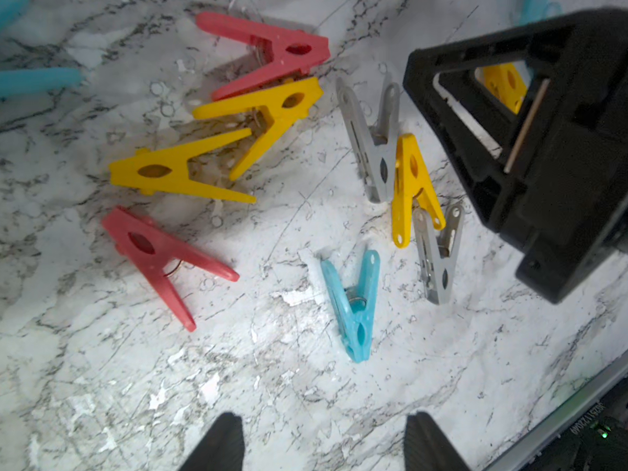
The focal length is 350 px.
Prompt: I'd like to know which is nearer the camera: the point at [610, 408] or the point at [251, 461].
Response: I'd say the point at [251, 461].

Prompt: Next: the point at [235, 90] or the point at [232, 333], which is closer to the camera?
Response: Looks like the point at [235, 90].

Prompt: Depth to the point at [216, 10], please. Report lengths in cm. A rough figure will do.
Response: 14 cm from the camera.

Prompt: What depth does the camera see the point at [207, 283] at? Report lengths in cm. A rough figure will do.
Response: About 15 cm.

